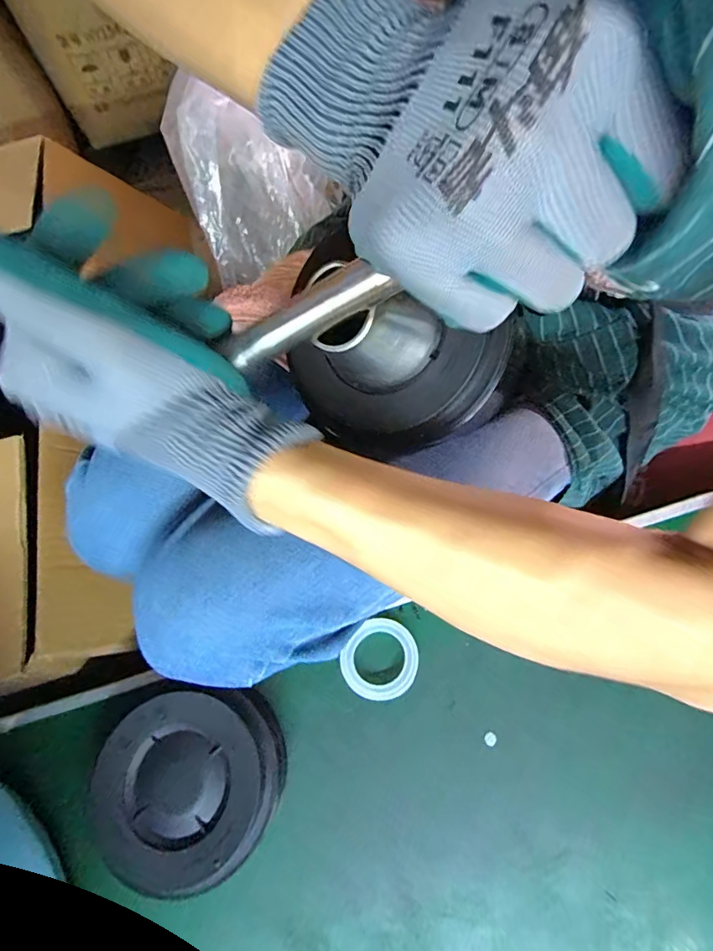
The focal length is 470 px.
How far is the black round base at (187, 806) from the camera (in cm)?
32.0
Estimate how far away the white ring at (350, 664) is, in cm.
35.6
